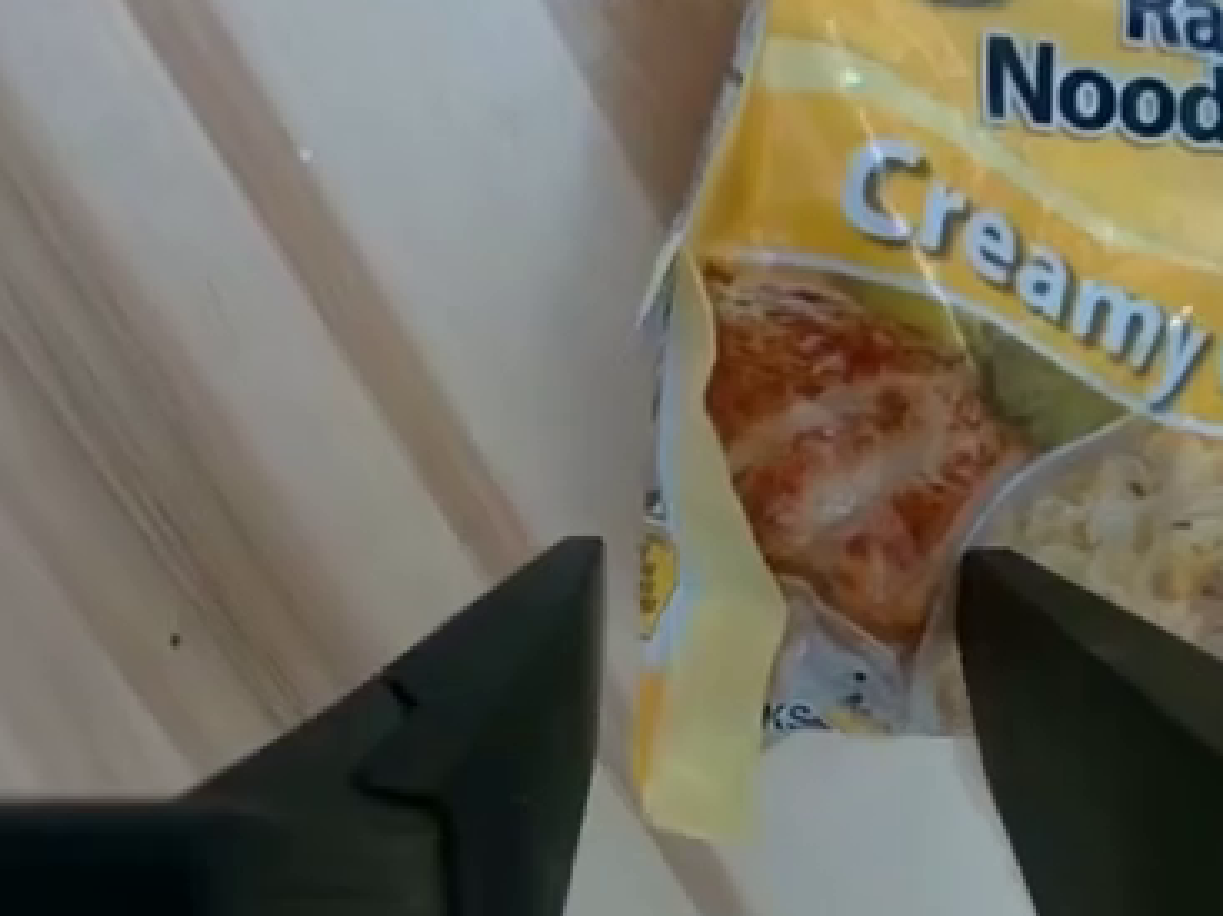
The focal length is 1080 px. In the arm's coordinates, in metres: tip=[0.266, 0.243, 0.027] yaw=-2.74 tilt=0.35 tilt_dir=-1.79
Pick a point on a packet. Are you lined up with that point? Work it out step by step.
Packet: at (1124, 301)
Where the gripper would land: (790, 587)
Gap right in the image ≈ 0.031 m
Gap up in the image ≈ 0.029 m
Image right, in the arm's axes = (cos(yaw), sin(yaw)) = (cos(-2.74), sin(-2.74)) = (-0.920, -0.391)
Image up, in the arm's axes = (-sin(yaw), cos(yaw)) = (0.391, -0.920)
Move = gap right * image right + gap up * image up = 0.031 * (-0.920, -0.391) + 0.029 * (0.391, -0.920) = (-0.017, -0.039) m
New position = tip + move = (0.266, 0.243) + (-0.017, -0.039) = (0.249, 0.204) m
Distance to move = sqrt((-0.017)^2 + (-0.039)^2) = 0.043 m
Lined up (within 0.02 m)? 0.043 >= 0.02, so no
